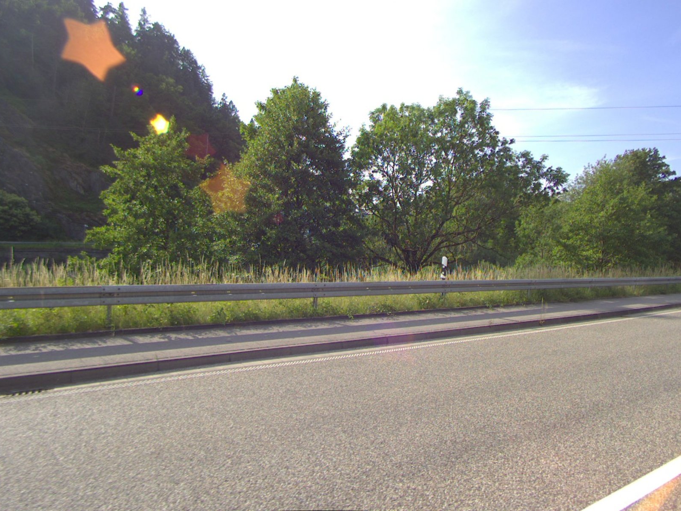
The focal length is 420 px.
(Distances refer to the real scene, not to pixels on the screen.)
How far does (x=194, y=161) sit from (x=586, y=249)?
99.1ft

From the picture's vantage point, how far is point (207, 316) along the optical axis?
24.9 ft

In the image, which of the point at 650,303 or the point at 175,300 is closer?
the point at 175,300

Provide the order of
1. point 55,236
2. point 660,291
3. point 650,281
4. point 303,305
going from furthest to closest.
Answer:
point 55,236 → point 650,281 → point 660,291 → point 303,305

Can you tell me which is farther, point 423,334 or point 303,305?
point 303,305

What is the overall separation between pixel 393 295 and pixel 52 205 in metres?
79.7

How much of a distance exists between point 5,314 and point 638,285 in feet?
72.9

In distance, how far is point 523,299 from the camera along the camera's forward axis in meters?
13.2

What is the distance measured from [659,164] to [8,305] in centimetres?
6046

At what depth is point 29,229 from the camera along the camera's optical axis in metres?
66.9

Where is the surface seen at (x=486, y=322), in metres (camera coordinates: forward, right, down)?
(9.45, 3.24, 1.44)

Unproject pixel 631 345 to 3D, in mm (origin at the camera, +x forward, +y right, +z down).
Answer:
(7721, 5206, 1548)

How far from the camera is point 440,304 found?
11.1 m

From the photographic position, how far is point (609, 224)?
27866 mm

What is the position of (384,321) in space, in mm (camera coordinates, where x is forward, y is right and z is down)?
(8826, 900, 1339)

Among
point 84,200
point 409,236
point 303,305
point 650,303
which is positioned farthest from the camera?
point 84,200

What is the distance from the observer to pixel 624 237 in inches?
1082

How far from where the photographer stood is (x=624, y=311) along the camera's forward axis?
13.3 metres

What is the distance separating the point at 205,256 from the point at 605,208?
25690 millimetres

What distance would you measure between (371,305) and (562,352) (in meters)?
4.02

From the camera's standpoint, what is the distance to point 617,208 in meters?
29.2

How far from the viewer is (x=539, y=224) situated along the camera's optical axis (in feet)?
140
